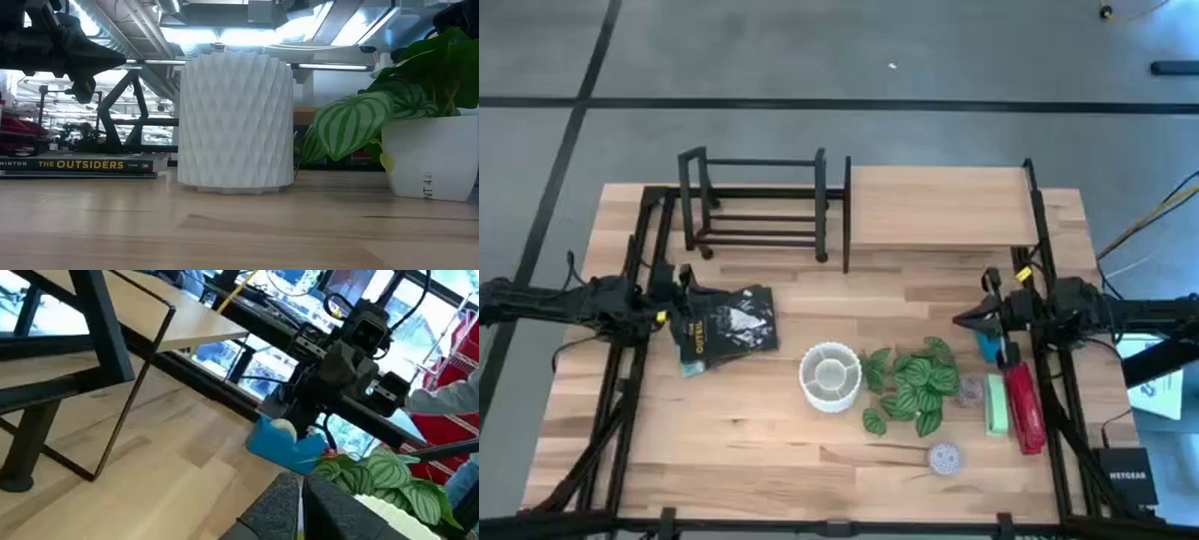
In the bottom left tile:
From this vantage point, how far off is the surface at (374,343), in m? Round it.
Around 0.58 metres.
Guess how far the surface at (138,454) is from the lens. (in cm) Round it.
44 centimetres from the camera.
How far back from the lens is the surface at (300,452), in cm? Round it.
65 centimetres, roughly.
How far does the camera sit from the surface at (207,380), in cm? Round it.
Somewhere near 80 centimetres.
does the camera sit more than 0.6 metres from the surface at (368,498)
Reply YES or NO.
NO
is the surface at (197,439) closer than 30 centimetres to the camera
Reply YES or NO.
NO
